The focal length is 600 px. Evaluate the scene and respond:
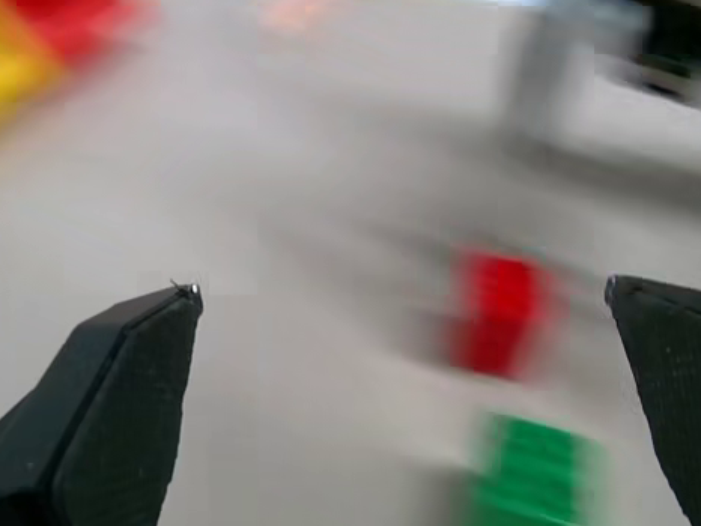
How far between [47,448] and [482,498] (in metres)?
0.140

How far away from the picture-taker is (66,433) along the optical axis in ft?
0.197

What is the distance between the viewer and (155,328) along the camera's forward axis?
82 mm

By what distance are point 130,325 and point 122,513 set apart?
23mm

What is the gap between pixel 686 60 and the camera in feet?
0.722

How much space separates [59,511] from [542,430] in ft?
0.510

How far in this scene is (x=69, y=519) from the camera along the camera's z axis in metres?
0.058

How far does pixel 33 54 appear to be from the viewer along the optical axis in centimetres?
38.5

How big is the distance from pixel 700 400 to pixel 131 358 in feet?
0.238

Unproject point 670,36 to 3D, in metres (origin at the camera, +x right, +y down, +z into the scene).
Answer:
(0.117, -0.083, 0.216)

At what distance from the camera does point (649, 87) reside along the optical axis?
23.5 cm

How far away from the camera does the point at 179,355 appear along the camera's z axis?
9.2cm

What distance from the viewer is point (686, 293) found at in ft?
0.276

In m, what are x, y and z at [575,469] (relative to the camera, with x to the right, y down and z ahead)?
(0.066, 0.061, 0.171)

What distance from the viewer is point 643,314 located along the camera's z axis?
0.091 metres

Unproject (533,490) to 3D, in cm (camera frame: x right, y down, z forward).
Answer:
(5.3, 6.6, 16.9)
